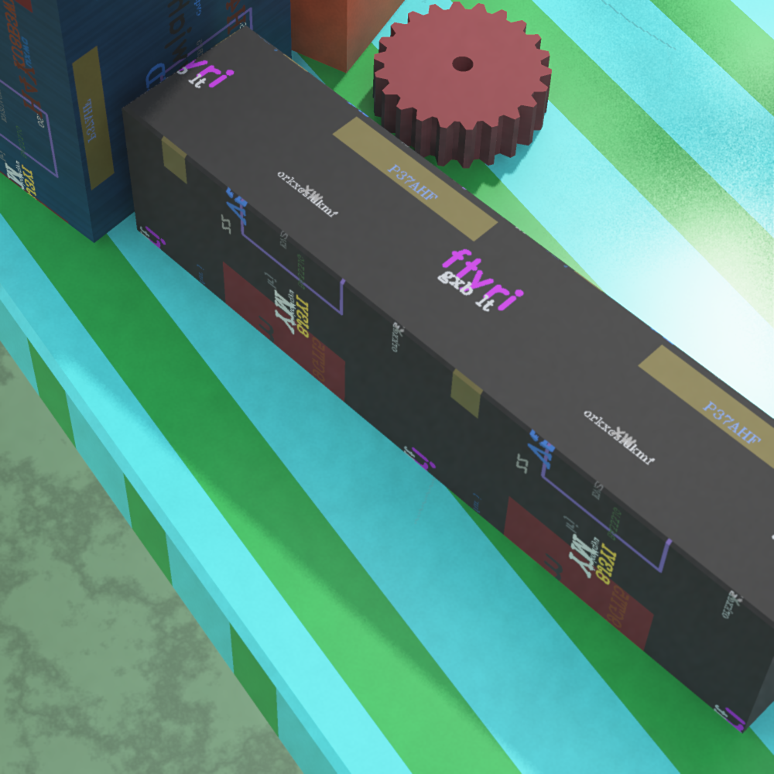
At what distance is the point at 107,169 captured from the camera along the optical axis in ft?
1.58

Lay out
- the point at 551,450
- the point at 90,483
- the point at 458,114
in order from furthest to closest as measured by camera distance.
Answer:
the point at 90,483, the point at 458,114, the point at 551,450

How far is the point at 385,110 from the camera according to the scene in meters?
0.52

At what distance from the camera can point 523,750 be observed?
0.42 meters

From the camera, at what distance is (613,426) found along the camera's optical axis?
1.352 ft

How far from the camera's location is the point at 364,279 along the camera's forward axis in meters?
0.43

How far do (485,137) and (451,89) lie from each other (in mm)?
16

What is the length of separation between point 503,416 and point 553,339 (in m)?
0.02

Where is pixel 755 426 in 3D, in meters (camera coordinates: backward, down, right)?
(-0.413, 0.009, 0.079)

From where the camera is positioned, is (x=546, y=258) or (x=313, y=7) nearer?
(x=546, y=258)

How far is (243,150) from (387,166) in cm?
3.4

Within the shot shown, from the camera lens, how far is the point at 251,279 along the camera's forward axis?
46.7 cm

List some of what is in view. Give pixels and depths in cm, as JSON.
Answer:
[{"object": "gear", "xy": [461, 83], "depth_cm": 51.4}]

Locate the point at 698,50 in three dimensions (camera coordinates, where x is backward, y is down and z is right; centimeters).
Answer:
(-54.4, -9.5, 8.8)

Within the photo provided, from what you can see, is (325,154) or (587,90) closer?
(325,154)

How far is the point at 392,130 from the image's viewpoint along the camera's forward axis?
522 mm

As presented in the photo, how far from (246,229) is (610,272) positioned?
101 millimetres

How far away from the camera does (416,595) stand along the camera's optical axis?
1.446 feet
